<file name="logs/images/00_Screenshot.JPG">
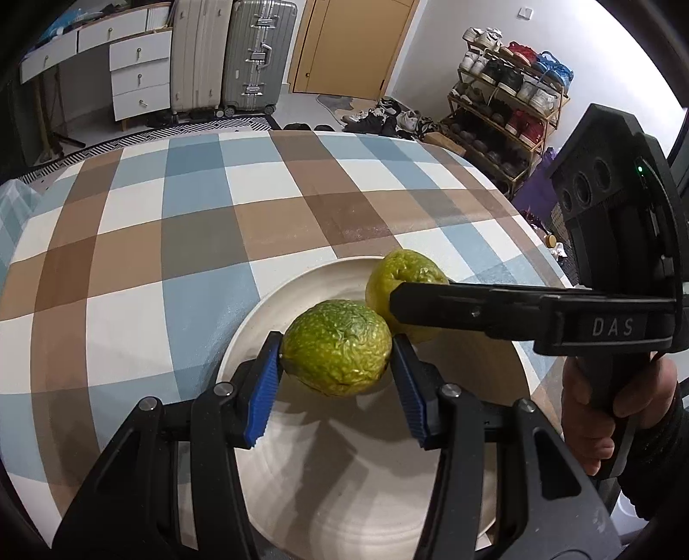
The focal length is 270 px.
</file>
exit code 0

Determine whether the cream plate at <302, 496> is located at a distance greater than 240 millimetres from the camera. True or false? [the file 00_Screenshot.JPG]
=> false
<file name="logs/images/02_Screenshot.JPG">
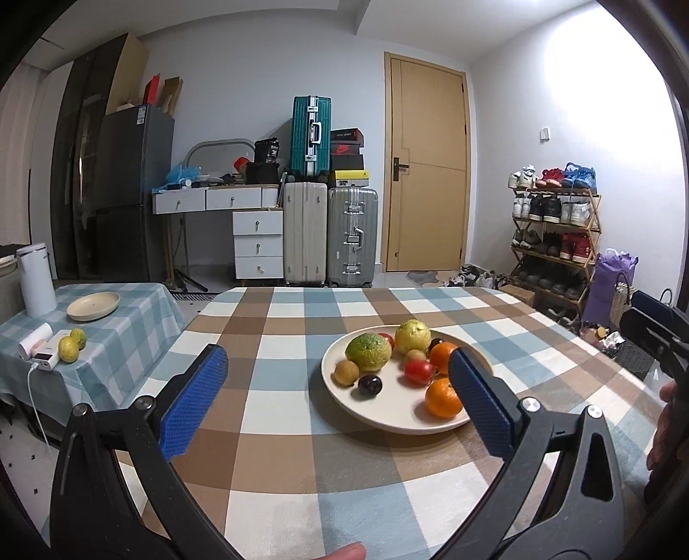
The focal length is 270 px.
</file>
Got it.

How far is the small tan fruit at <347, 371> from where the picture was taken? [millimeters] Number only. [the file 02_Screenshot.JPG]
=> 268
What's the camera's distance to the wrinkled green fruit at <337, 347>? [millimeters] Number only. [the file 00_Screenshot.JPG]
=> 98
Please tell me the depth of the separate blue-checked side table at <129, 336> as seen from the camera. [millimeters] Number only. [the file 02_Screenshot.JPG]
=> 529
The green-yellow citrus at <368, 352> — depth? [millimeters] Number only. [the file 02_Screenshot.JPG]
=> 280
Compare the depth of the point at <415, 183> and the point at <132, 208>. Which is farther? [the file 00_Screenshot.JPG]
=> point at <415, 183>
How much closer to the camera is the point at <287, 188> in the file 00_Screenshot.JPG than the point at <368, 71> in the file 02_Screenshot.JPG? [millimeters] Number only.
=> 1732
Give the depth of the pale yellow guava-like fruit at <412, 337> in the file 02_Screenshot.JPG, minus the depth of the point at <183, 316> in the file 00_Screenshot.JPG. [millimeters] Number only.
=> 166
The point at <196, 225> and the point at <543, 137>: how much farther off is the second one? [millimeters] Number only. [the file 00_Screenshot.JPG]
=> 801
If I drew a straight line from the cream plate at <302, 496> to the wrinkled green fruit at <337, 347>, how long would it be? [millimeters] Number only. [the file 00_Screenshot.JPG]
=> 88
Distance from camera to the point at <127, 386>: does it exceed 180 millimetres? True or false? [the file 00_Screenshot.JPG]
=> false
